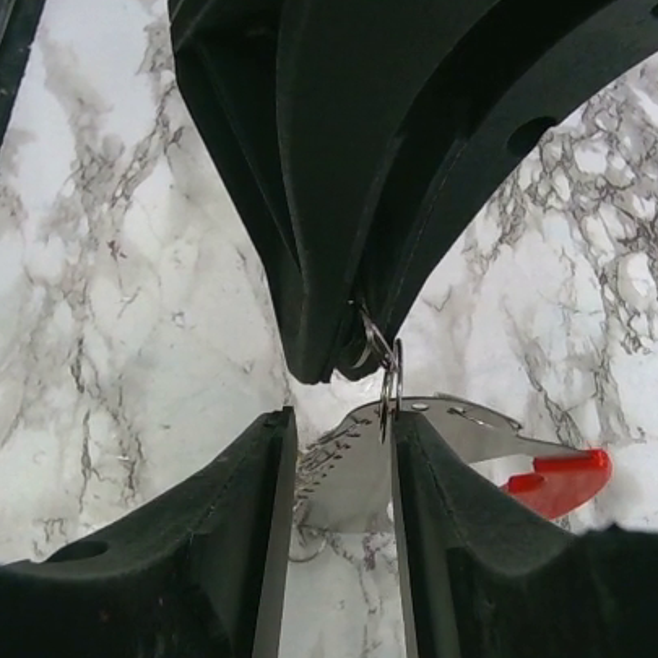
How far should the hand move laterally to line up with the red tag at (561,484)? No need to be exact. Right by 6 cm
